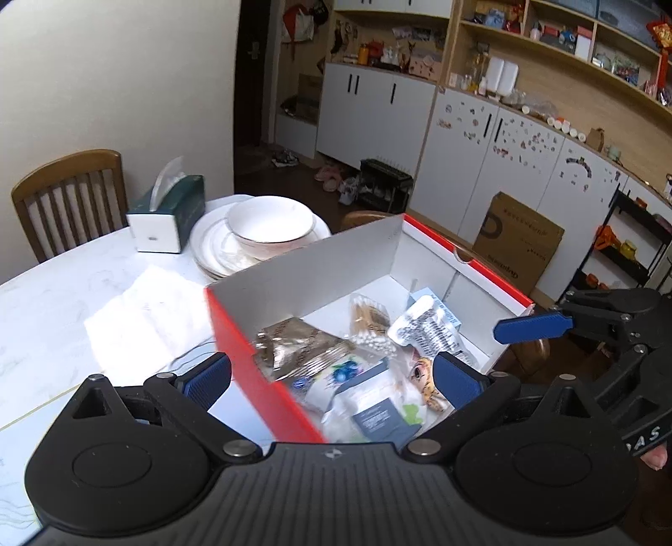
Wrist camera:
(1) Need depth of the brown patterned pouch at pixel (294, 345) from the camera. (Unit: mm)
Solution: Close to 299 millimetres.
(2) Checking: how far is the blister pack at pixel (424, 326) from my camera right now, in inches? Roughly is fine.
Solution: Estimated at 14 inches.
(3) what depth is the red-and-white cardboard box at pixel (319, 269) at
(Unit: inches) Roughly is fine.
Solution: Maybe 14 inches.
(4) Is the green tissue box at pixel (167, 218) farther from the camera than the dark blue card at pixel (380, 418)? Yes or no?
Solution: yes
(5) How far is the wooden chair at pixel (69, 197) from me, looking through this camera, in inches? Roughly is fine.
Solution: I'd say 31 inches.
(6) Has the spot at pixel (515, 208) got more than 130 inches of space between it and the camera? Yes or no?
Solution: no
